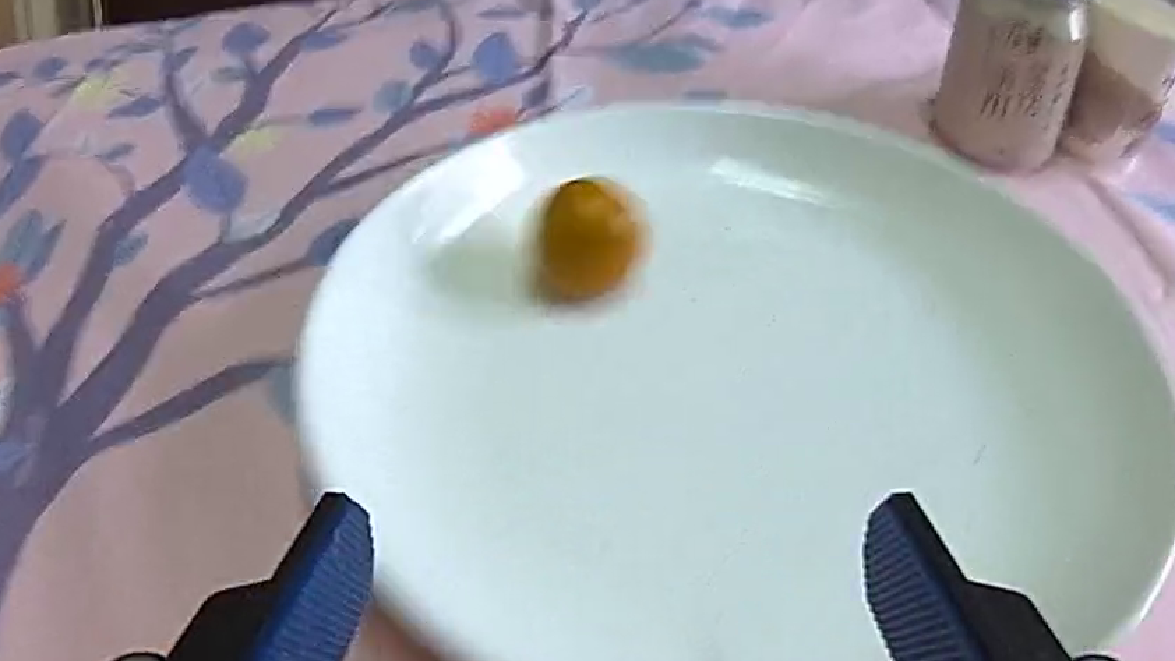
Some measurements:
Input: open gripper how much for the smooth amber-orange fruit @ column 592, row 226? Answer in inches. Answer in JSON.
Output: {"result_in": 1.3}
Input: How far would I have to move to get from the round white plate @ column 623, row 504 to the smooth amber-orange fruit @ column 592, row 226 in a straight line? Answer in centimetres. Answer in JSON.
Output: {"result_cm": 8.9}
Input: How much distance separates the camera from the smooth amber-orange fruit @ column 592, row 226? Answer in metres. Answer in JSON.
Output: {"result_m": 0.267}
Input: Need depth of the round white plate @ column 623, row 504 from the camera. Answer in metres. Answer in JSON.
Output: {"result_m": 0.221}
